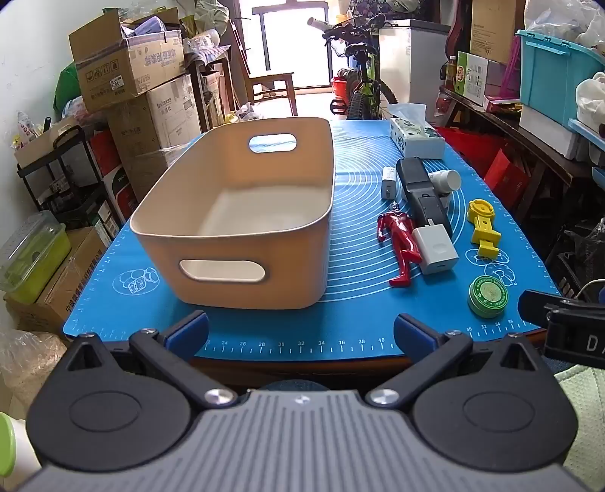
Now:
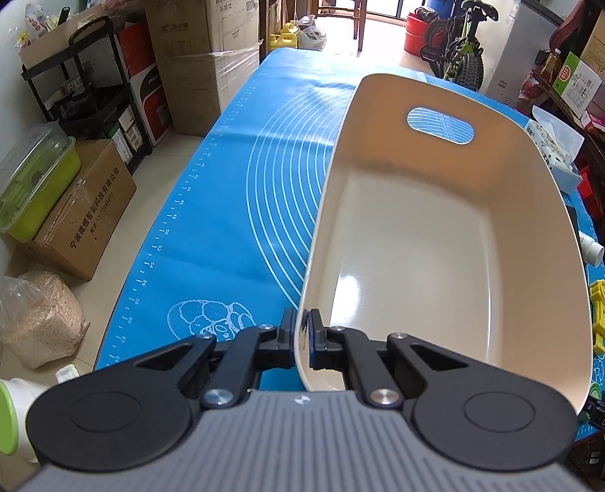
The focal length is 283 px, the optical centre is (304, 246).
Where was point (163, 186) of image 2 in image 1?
hidden
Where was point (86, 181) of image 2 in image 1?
[76, 258]
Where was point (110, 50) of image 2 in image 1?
[85, 154]
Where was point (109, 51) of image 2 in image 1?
[84, 155]
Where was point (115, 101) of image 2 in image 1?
[94, 195]
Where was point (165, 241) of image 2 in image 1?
[117, 250]
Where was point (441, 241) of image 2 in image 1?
[283, 213]
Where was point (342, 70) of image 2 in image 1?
hidden
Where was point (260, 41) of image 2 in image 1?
[203, 134]
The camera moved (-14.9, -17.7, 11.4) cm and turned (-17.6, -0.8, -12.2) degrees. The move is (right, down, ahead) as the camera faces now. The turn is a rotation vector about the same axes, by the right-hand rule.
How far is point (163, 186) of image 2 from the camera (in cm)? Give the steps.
Same point in image 1: hidden, so can't triangulate
Depth by eye ~ 89.8 cm
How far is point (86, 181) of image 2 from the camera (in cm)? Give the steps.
Same point in image 1: (76, 258)
Lens distortion: too large to triangulate
Depth by eye ~ 62.5 cm
